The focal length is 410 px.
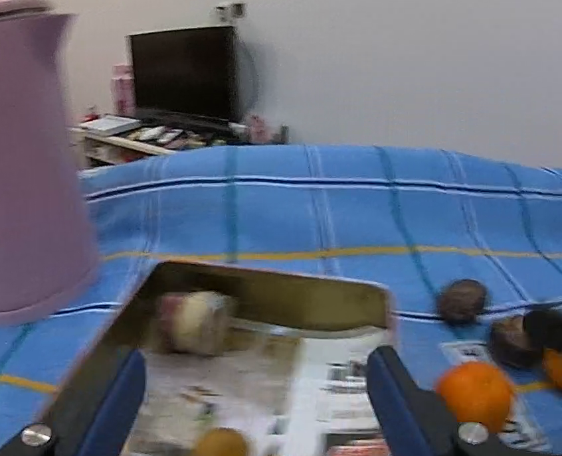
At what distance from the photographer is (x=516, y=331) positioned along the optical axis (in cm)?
22.5

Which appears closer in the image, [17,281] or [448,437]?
[448,437]

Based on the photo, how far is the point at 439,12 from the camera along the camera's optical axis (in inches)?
47.04

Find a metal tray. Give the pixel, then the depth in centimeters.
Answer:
[266,277], 24.5 centimeters

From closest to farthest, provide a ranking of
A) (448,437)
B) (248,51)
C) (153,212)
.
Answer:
(448,437) < (153,212) < (248,51)

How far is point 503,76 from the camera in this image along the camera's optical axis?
3.779 feet

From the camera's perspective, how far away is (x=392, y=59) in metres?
1.370

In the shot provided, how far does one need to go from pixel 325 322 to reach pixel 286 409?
66 millimetres

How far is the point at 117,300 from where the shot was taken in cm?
28.4

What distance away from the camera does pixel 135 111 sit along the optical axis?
216.2 centimetres

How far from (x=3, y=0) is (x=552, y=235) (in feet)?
1.742

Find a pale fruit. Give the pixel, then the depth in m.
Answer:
(200,320), 0.223 m

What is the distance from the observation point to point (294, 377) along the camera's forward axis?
8.75 inches

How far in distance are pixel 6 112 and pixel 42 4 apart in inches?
3.20

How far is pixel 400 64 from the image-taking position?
136.0 cm

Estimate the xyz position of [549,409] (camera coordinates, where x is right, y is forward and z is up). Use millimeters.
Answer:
(168, 191, -108)

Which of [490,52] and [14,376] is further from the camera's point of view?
[490,52]

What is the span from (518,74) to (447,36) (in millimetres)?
276

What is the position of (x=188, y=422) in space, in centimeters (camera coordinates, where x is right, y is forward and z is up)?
(-4.8, 19.1, -10.2)
